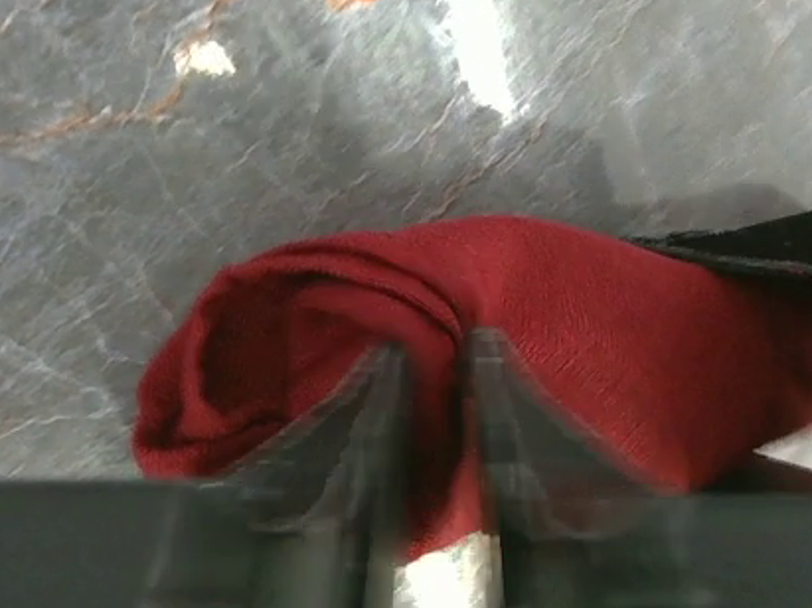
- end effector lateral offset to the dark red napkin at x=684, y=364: 5 cm right
